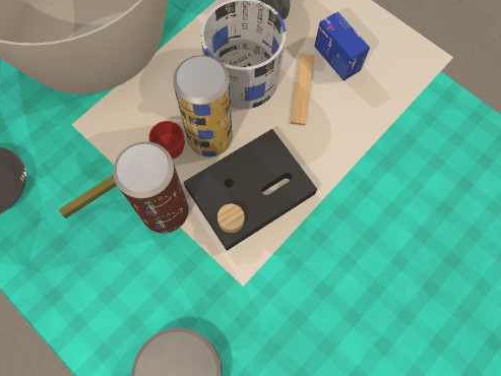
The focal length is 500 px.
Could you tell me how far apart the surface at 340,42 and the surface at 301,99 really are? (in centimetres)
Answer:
8
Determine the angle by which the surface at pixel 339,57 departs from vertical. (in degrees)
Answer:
0
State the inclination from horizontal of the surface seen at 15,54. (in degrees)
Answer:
81
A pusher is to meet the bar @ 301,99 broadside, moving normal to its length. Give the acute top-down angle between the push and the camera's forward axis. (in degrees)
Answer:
82
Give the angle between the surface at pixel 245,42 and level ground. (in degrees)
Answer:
88
